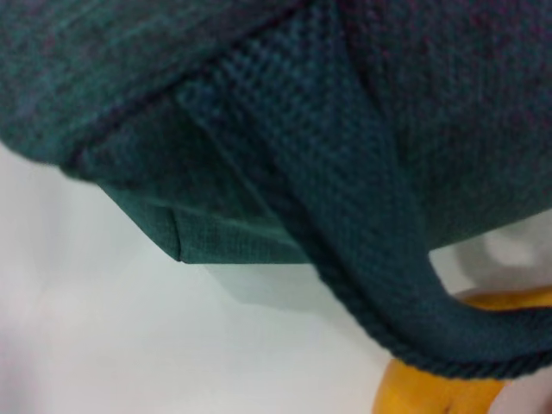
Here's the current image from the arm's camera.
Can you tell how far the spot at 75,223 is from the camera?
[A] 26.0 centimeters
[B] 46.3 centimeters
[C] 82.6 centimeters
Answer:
A
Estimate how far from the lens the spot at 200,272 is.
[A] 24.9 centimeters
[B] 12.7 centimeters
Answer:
A
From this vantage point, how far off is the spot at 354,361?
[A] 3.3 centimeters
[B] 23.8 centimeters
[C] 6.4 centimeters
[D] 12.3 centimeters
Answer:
B
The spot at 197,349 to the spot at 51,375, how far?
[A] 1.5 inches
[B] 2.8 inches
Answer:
B
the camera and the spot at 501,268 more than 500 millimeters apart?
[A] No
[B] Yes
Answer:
A
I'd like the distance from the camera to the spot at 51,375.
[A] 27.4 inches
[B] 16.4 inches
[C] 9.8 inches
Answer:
C
